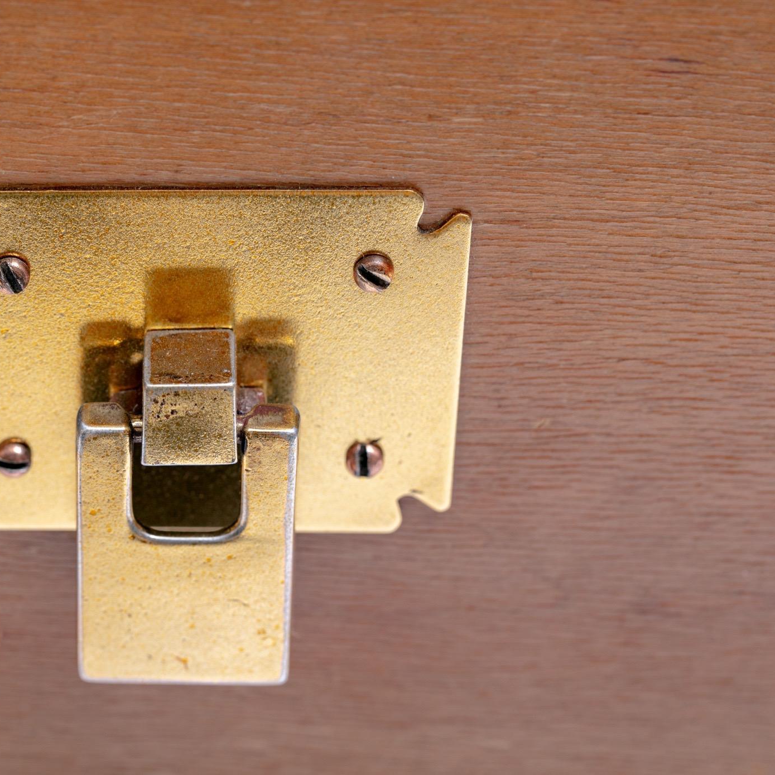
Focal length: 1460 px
Prompt: Range to the metal latch (metres)? A rough figure will do. Just the number.
Response: 0.15

Prompt: What's the distance from my viewpoint to the brass catch tongue at x=186, y=569 (metres)? A rough figure will do. Just the number.
Response: 0.16

Prompt: From the camera, how far is pixel x=583, y=297 (metres)? A rough figure will do. Just the number.
Response: 0.16

Prompt: Estimate the real-world distance between the brass catch tongue at x=186, y=569 and the metal latch at x=191, y=395. Measure in metres. A rough figure will do. Just the number.
Response: 0.02

